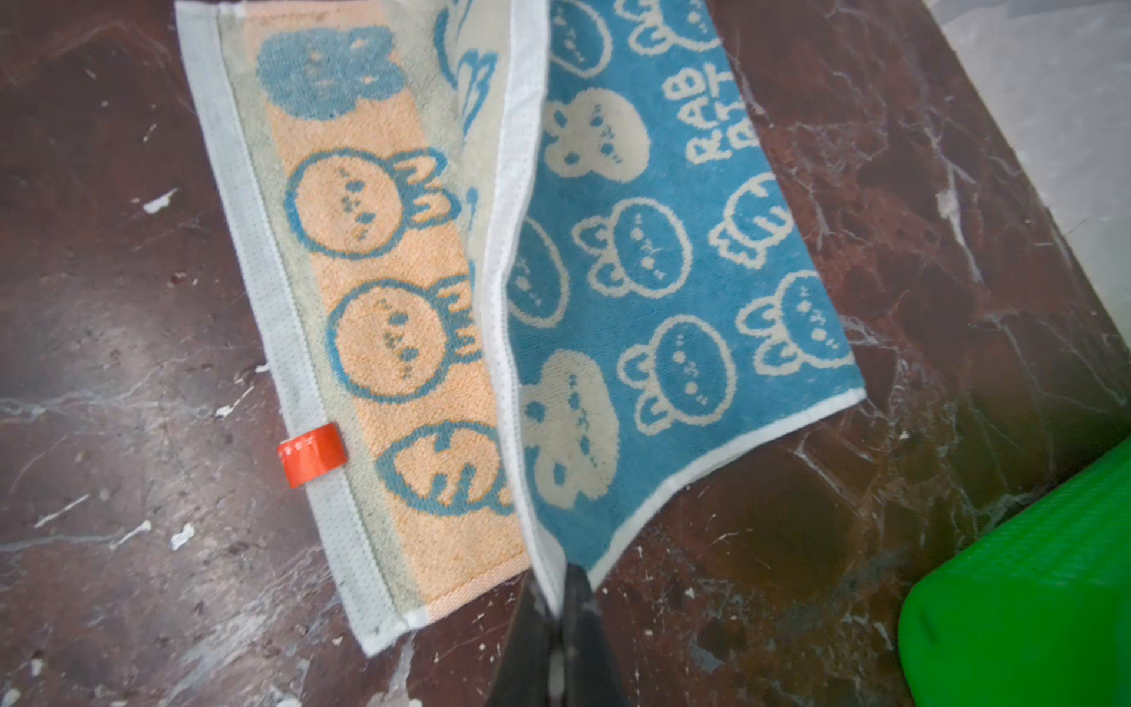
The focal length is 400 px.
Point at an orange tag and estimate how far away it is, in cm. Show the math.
Location: (312, 452)
Edge pixels: (304, 434), (320, 475)
Apparent span = √((320 − 304)² + (475 − 434)²) = 44 px
Physical span ≈ 1.6 cm
Distance = focal length × physical span ÷ apparent span = 400 × 1.6 ÷ 44 = 14.5 cm
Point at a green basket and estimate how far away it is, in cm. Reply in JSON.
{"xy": [1015, 622], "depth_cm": 15.6}
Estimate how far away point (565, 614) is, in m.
0.077
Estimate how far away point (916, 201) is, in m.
0.269
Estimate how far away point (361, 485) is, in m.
0.154
